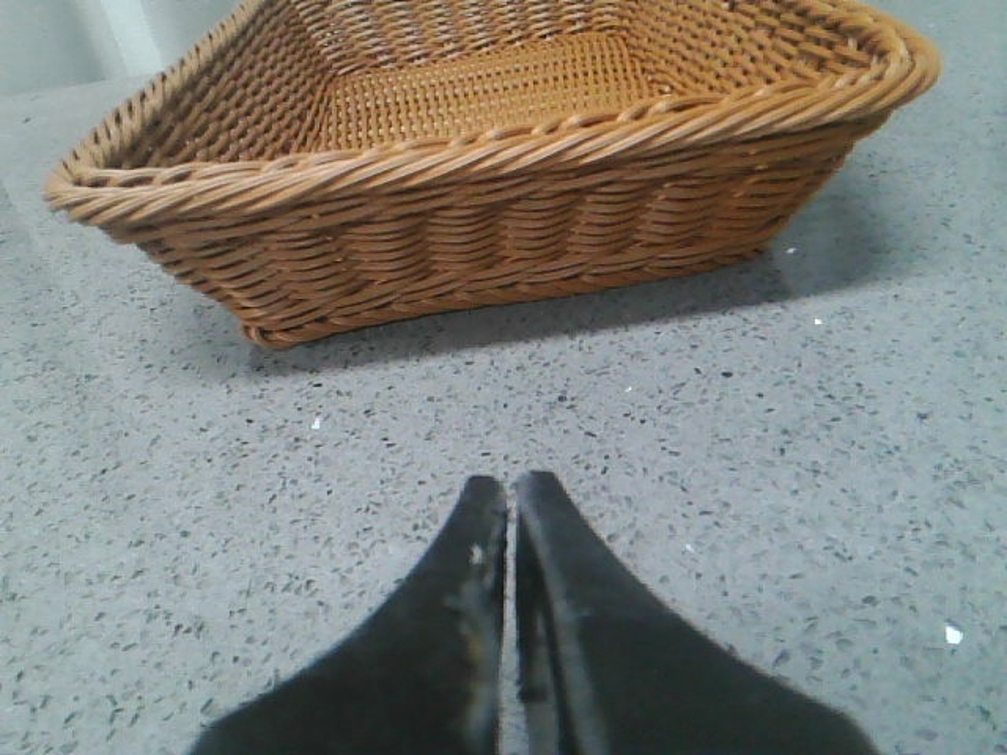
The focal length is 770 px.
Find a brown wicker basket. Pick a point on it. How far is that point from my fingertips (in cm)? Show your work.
Where the fingertips would meet: pixel (501, 566), depth ≈ 11.6 cm
Brown wicker basket: pixel (471, 205), depth ≈ 20.3 cm
Forward = object depth − fingertip depth = 20.3 − 11.6 = 8.7 cm
Right of the fingertips ≈ -0.8 cm
Down from the fingertips ≈ -7.0 cm
Total distance = √(forward² + right² + down²) = √(8.7² + (-0.8)² + (-7.0)²) = 11.2 cm
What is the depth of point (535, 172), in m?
0.195
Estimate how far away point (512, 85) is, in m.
0.403
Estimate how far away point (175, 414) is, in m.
0.229
